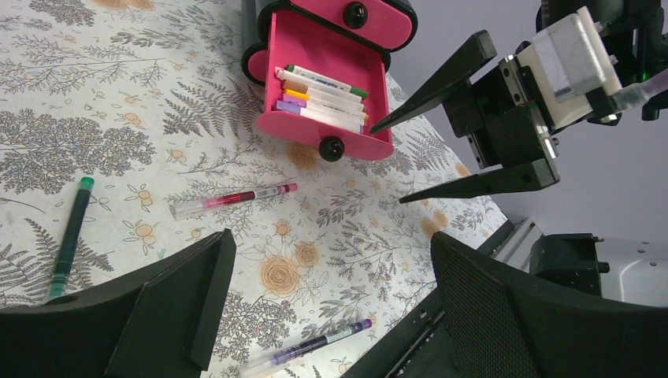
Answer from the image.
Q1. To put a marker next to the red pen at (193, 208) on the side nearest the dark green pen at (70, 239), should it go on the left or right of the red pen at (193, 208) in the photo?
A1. left

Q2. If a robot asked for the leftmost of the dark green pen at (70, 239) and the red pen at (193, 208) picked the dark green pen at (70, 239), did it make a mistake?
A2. no

